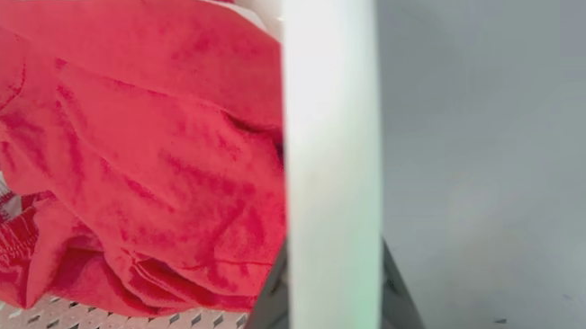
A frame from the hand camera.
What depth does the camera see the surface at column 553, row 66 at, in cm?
20.4 cm
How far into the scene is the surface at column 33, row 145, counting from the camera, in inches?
8.0 in
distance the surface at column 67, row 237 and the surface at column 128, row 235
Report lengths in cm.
4.5 cm
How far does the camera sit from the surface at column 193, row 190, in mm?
198 mm
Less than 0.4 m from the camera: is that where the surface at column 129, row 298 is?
yes
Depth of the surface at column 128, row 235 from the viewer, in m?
0.208 m
